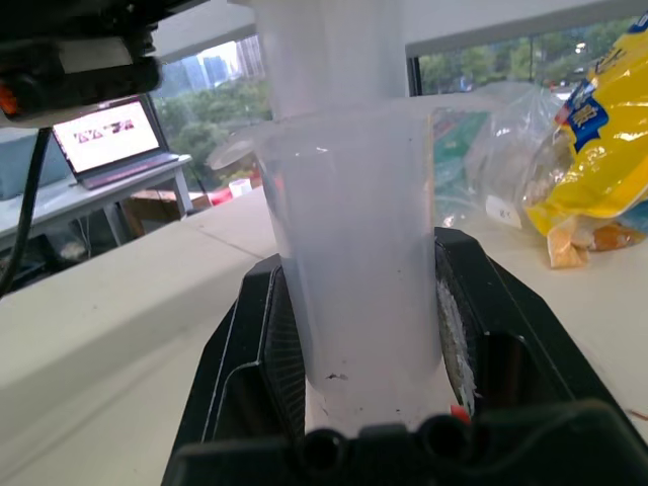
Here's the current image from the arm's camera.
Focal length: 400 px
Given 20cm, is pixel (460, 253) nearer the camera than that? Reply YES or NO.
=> YES
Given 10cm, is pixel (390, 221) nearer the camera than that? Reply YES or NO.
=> YES
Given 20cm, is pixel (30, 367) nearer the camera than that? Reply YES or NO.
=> NO
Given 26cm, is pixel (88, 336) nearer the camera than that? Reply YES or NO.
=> NO
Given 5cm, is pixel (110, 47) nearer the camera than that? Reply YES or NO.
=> NO
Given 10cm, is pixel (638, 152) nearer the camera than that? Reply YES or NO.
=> NO
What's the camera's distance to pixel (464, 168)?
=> roughly 43cm
